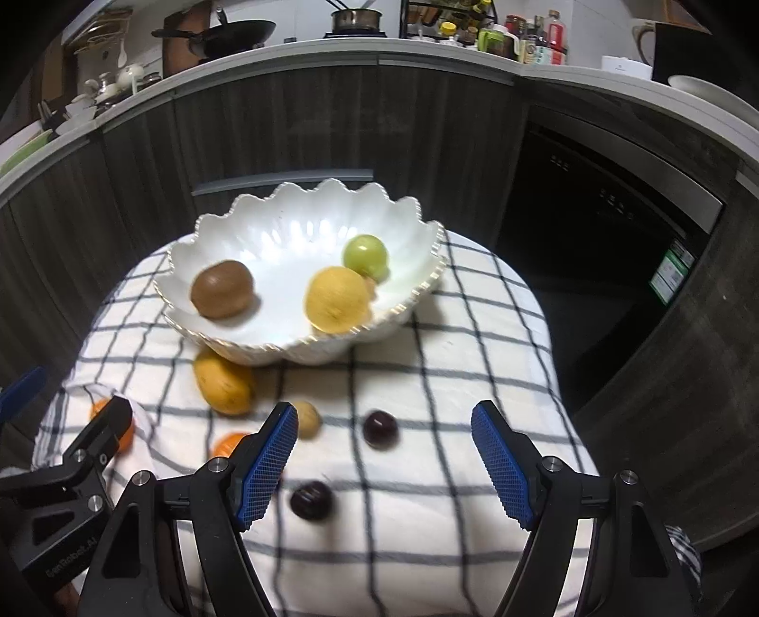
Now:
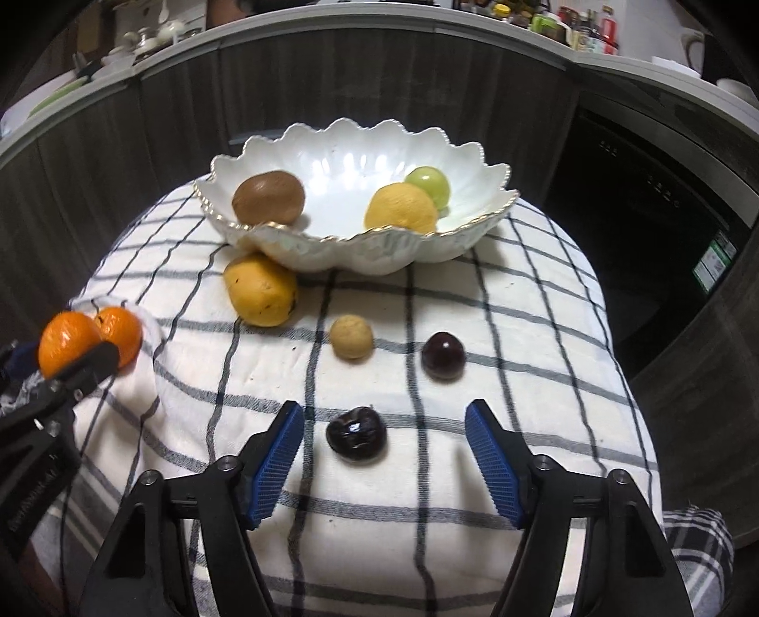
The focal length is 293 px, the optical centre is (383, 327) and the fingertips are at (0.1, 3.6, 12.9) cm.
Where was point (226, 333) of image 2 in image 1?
[202, 419]
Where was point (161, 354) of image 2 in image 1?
[153, 440]
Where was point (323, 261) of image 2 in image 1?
[270, 360]
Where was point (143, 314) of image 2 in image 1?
[131, 402]
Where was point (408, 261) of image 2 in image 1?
[344, 351]
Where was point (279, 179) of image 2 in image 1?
[228, 271]
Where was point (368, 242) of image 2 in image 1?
[303, 348]
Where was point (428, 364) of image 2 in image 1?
[367, 437]
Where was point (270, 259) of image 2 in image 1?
[227, 360]
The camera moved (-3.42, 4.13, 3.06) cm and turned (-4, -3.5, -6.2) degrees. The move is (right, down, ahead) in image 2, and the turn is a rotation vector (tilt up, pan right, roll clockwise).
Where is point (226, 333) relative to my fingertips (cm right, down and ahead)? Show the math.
In image 1: (202, 419)
Lens distortion: too large to triangulate
Estimated depth ≈ 18.6 cm
Right of the camera ≈ -11.1 cm
Down from the camera ≈ 0.5 cm
Offset = (right, down, depth) − fingertips = (-11.1, 0.5, 18.6) − (0.1, 3.6, 12.9) = (-11.2, -3.1, 5.7) cm
Between the fingers? no
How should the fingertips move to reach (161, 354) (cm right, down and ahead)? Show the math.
In image 1: (153, 440)
Lens distortion: too large to triangulate
Estimated depth ≈ 15.8 cm
Right of the camera ≈ -15.3 cm
Down from the camera ≈ 1.9 cm
Offset = (right, down, depth) − fingertips = (-15.3, 1.9, 15.8) − (0.1, 3.6, 12.9) = (-15.4, -1.7, 2.9) cm
Between the fingers? no
